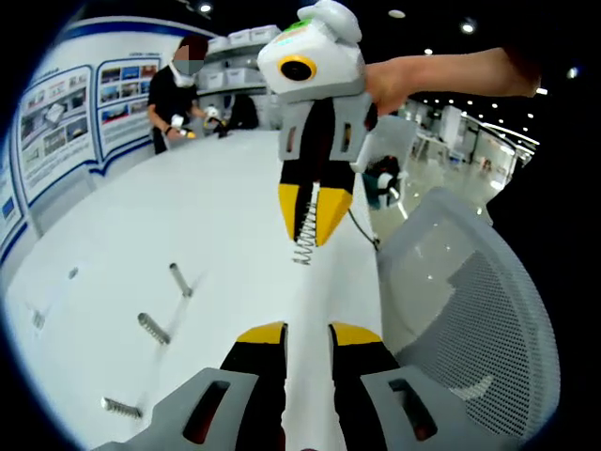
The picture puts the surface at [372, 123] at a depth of 14.2 centimetres.
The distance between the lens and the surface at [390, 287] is 28.1 centimetres.
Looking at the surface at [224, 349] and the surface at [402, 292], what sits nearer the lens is the surface at [224, 349].
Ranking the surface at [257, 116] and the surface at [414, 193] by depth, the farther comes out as the surface at [414, 193].
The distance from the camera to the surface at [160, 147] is 116.0 centimetres.
